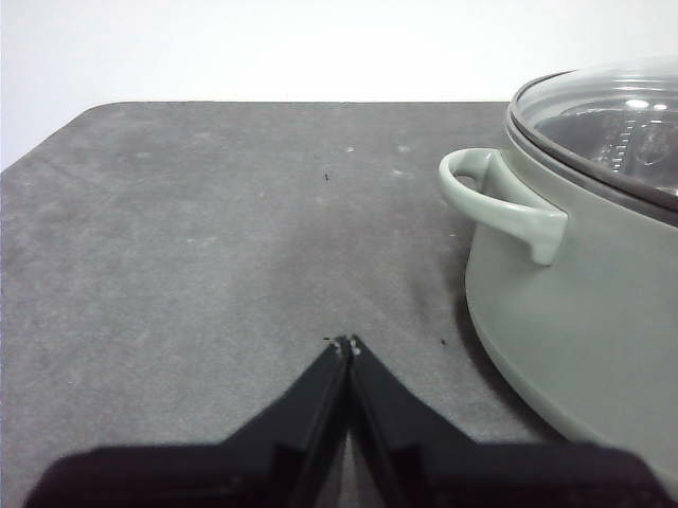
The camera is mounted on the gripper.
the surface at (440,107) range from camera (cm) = 72.8
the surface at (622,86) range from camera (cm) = 31.0
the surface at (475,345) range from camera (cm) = 30.3
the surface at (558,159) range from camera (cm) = 19.9
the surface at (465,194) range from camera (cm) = 20.6
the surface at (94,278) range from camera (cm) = 36.3
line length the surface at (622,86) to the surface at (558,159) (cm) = 15.7
